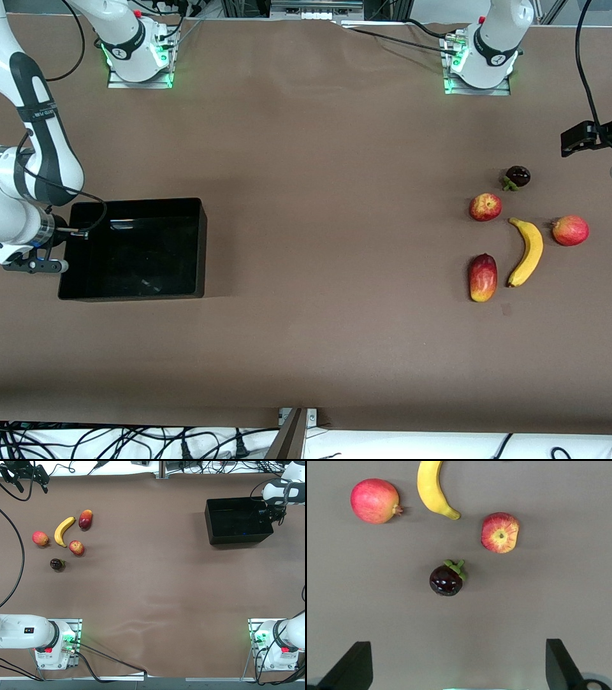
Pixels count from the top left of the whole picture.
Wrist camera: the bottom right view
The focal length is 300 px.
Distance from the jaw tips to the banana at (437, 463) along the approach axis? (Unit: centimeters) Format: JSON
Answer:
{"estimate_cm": 34.2}
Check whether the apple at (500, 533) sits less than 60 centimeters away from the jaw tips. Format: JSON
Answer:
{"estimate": true}
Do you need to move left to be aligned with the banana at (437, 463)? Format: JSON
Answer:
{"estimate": true}
